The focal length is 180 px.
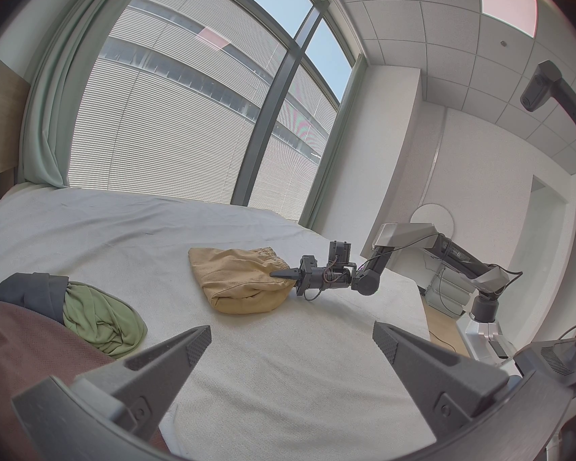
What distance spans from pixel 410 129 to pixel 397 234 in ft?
7.860

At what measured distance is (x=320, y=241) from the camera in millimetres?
1217

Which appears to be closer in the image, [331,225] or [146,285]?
[146,285]

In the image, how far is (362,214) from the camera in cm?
204.0

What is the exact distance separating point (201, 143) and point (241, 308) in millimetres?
1278

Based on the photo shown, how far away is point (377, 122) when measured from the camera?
73.32 inches

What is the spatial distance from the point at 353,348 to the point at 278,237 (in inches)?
26.27

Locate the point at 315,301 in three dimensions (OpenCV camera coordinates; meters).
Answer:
(0.077, 0.195, 0.454)

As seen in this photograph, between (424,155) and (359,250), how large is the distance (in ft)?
6.116

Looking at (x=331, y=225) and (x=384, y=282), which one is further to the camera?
(x=331, y=225)

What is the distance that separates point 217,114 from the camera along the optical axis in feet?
3.729

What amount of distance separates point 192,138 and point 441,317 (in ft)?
10.483

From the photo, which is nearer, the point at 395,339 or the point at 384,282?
the point at 395,339

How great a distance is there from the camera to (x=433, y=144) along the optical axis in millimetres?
2059

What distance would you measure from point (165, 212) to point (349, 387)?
88.8cm

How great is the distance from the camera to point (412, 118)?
1.741 metres

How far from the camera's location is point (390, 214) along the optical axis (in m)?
2.453

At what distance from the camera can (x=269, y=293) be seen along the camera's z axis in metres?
0.363

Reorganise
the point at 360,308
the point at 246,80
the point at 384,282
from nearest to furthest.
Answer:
the point at 360,308 < the point at 384,282 < the point at 246,80

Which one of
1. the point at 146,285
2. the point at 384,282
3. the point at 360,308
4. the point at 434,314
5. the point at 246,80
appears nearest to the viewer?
the point at 146,285

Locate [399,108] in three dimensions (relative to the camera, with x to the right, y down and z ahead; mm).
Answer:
(1390, -1542, 1709)

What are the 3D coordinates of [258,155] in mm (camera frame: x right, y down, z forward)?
(-256, -650, 1436)

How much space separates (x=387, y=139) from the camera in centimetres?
182.9
